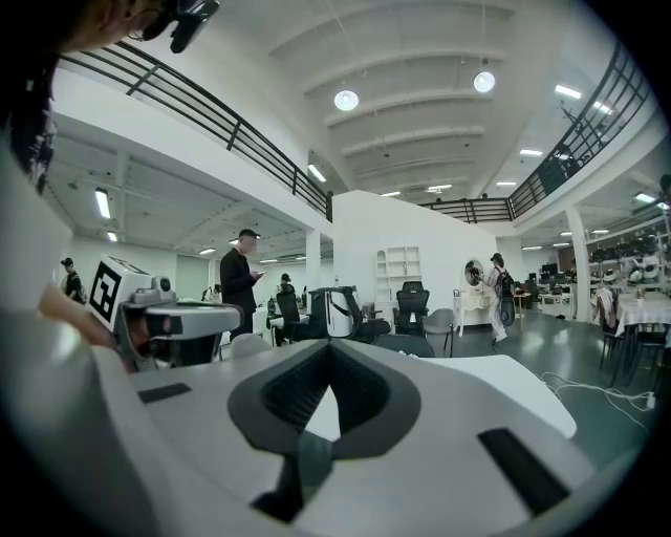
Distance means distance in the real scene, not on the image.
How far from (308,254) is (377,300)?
6.092ft

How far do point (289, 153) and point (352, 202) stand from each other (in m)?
2.020

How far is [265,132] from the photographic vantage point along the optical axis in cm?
245.6

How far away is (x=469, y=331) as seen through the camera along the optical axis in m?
2.626

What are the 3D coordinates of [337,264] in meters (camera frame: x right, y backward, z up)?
(0.081, -4.123, -0.032)

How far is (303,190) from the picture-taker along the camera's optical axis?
11.180 feet

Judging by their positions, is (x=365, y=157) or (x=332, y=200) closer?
(x=332, y=200)

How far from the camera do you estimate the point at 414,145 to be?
4813mm

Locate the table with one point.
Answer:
[502,378]

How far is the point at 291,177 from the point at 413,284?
10.386ft

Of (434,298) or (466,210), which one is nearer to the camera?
(434,298)

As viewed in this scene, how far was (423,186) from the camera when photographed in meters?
6.877

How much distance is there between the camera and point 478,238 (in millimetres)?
2913

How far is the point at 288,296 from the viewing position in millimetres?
2442

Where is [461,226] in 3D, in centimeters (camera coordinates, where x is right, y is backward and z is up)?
(300.9, -308.0, 88.5)

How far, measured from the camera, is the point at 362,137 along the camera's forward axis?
490.8cm

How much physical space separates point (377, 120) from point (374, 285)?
17.596ft

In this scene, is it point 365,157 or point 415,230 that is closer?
point 415,230
